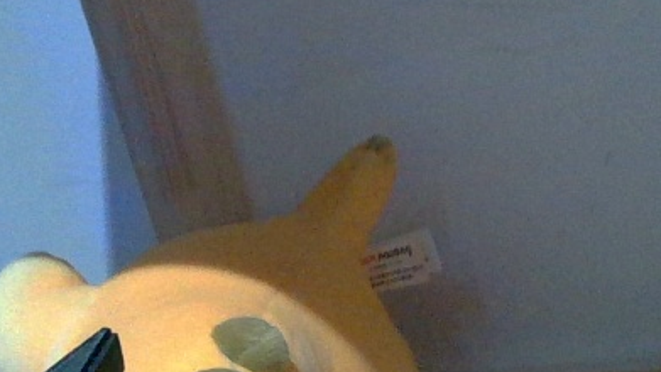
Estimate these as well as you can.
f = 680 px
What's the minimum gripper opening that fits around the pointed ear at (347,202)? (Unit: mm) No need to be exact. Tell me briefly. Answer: The pointed ear at (347,202): about 32 mm.
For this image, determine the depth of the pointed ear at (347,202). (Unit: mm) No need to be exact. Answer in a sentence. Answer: It's 319 mm away.
